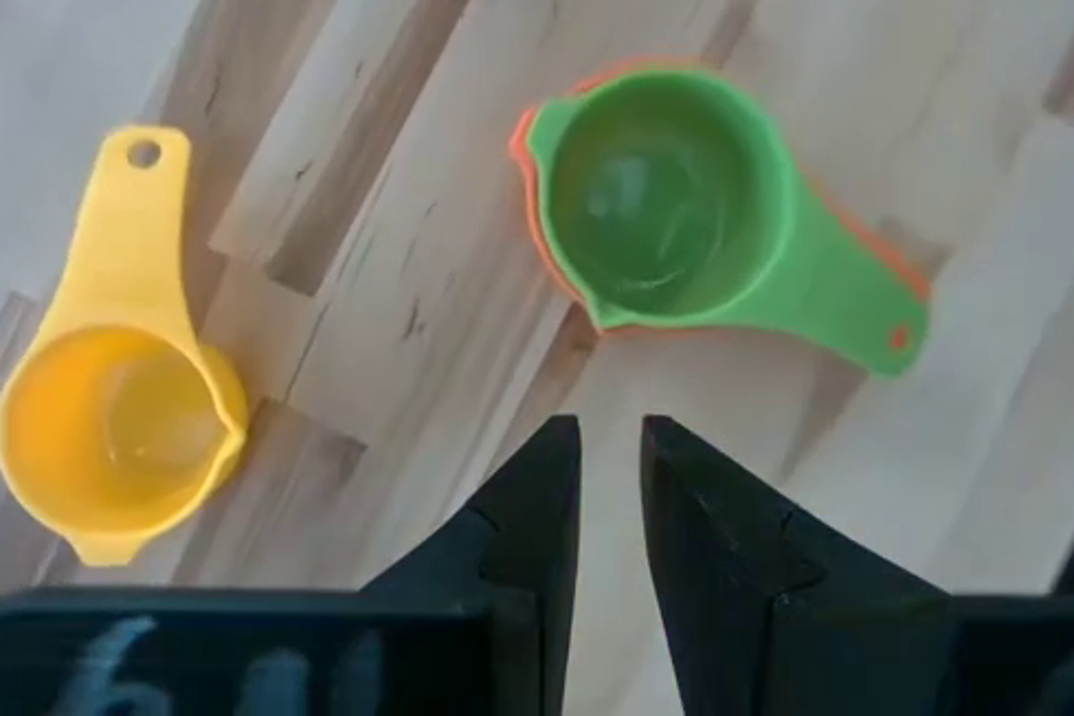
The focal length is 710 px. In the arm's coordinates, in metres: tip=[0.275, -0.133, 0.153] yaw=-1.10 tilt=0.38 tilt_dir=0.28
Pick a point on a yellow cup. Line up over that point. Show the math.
Yellow cup: at (121, 405)
Where the gripper would land: (549, 387)
Error right in the image: about -0.156 m
Error up in the image: about -0.004 m
Image right, in the arm's axes = (cos(yaw), sin(yaw)) = (cos(-1.10), sin(-1.10)) = (0.454, -0.891)
Image up, in the arm's axes = (-sin(yaw), cos(yaw)) = (0.891, 0.454)
Move = error right * image right + error up * image up = -0.156 * (0.454, -0.891) + (-0.004) * (0.891, 0.454) = (-0.074, 0.137) m
New position = tip + move = (0.275, -0.133) + (-0.074, 0.137) = (0.201, 0.004) m
Distance to move = sqrt((-0.074)^2 + 0.137^2) = 0.156 m
Lined up already (within 0.02 m)? 0.156 >= 0.02, so no
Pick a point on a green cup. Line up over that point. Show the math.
Green cup: at (692, 240)
Where the gripper would land: (549, 387)
Error right in the image: about 0.053 m
Error up in the image: about 0.056 m
Image right, in the arm's axes = (cos(yaw), sin(yaw)) = (cos(-1.10), sin(-1.10)) = (0.454, -0.891)
Image up, in the arm's axes = (-sin(yaw), cos(yaw)) = (0.891, 0.454)
Move = error right * image right + error up * image up = 0.053 * (0.454, -0.891) + 0.056 * (0.891, 0.454) = (0.074, -0.022) m
New position = tip + move = (0.275, -0.133) + (0.074, -0.022) = (0.349, -0.155) m
Distance to move = sqrt(0.074^2 + (-0.022)^2) = 0.077 m
Lined up already (within 0.02 m)? 0.077 >= 0.02, so no
